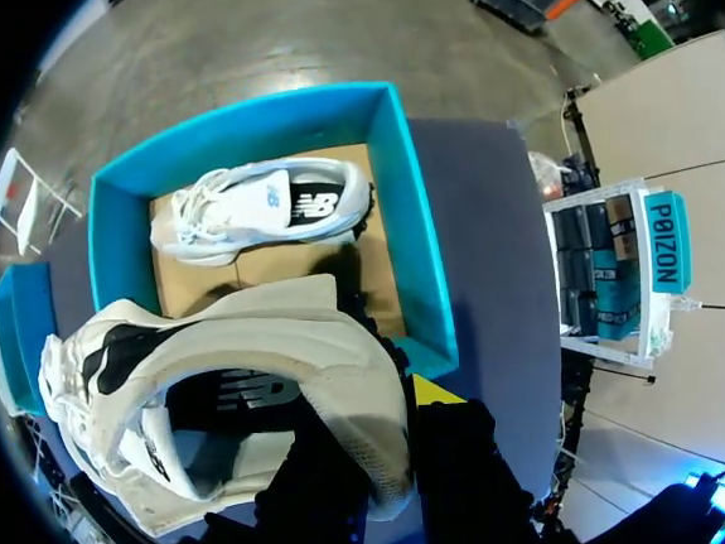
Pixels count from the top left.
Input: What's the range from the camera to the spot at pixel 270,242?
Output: Roughly 33.9 centimetres.
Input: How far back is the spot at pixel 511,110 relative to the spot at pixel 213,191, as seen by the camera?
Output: Roughly 105.5 centimetres.
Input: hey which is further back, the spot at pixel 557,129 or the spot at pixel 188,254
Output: The spot at pixel 557,129.
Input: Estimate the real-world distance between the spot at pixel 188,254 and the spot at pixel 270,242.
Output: Roughly 11.2 centimetres.
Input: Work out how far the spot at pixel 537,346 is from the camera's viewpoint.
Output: Roughly 40.3 centimetres.
